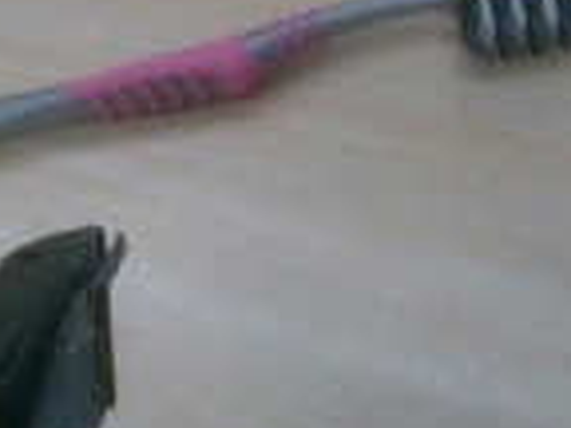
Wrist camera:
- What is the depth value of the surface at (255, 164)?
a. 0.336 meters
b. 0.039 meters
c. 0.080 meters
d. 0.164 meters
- d
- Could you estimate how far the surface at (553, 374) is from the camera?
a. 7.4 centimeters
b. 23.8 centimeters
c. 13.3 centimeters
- c
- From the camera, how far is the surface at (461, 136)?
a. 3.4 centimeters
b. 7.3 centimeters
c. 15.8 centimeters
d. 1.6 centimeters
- c
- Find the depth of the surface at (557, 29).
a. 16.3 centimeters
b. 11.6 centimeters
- a
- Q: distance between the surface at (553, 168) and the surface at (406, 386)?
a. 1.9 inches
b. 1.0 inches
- a
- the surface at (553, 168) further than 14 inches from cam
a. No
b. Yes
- a
